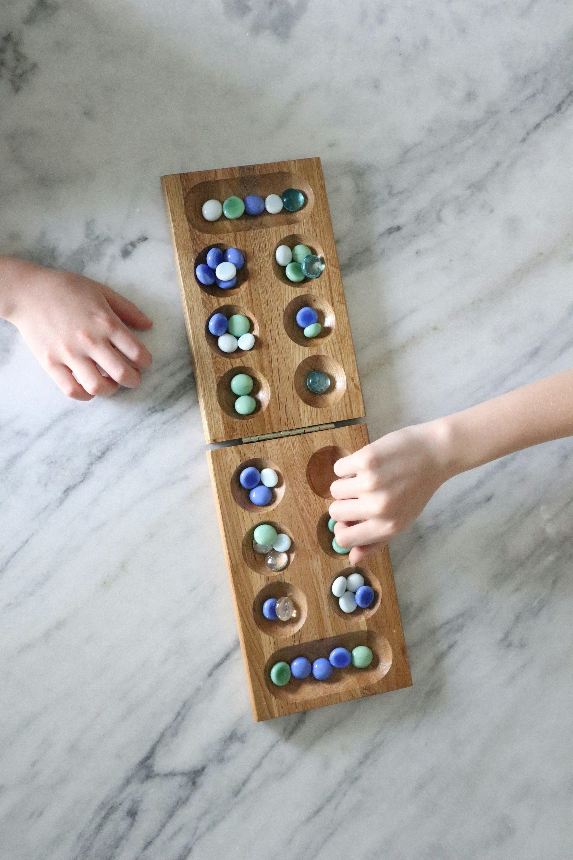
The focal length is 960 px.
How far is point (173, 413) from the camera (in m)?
0.767
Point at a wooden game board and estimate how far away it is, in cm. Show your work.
Position in the image: (282, 433)
Endpoints: (243, 167), (325, 700)
Size in the image = √((325 - 243)² + (700 - 167)²) = 539 px
Actual size ≈ 42.5 cm
Depth = focal length · actual size / size in the image = 960 · 42.5 / 539 = 75.7 cm
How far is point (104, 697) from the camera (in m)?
0.754
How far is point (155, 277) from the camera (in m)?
0.767
